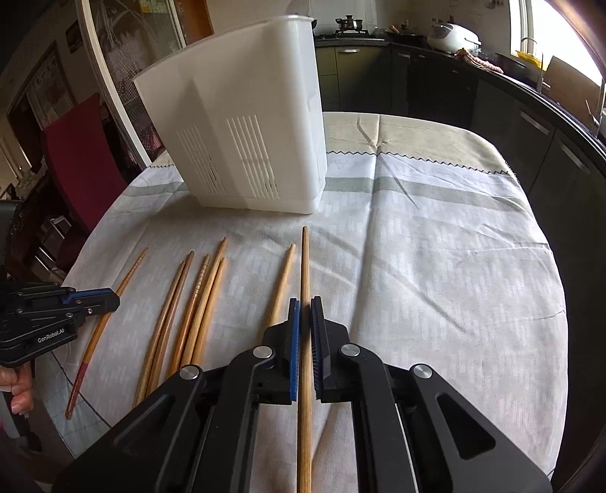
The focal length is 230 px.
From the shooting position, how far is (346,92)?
135.3 cm

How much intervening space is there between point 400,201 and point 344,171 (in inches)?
2.77

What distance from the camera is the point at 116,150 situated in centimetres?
102.4

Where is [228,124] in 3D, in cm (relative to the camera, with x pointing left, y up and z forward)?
(5.0, 8.7, 14.0)

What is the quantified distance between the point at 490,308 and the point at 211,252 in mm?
230

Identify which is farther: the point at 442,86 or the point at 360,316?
the point at 442,86

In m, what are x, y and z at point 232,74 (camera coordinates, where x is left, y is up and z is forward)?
(0.041, 0.105, 0.106)

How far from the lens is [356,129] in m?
0.293

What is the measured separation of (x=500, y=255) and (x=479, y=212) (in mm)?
51

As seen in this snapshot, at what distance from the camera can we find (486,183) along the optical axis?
0.646ft

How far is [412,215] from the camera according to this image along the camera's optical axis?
0.604 feet

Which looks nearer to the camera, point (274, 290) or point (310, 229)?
point (274, 290)

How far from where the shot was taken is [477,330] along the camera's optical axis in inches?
4.63

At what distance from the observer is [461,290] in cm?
13.7

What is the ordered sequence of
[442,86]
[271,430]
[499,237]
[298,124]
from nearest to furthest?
[271,430] → [298,124] → [499,237] → [442,86]

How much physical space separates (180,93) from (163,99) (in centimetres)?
1.9

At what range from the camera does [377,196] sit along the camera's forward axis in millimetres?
203
